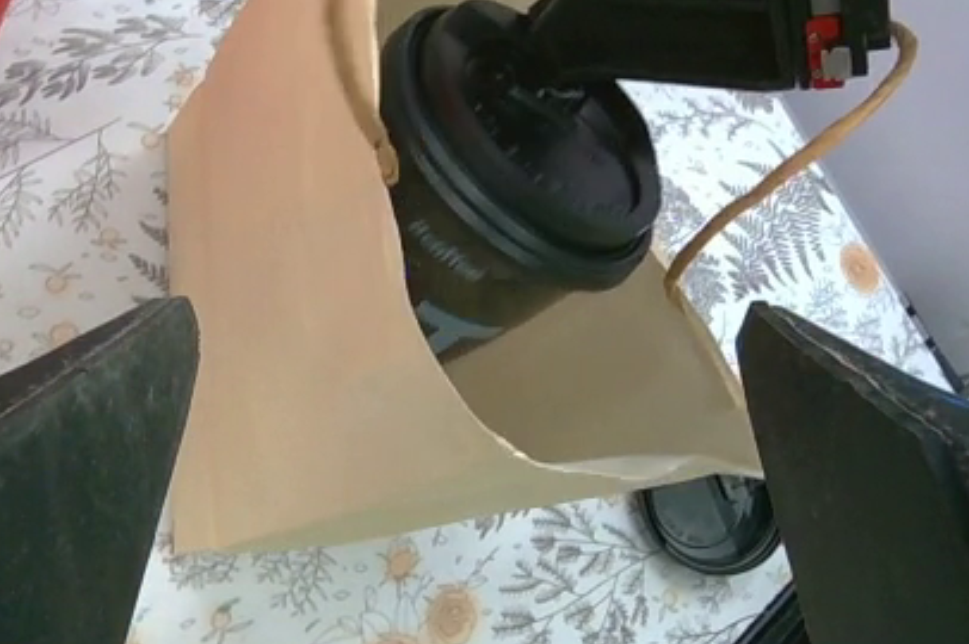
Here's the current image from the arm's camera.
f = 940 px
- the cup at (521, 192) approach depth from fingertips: 6.8 cm
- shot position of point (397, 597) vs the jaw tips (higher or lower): lower
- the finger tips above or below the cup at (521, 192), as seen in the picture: below
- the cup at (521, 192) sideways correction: 1.2 cm right
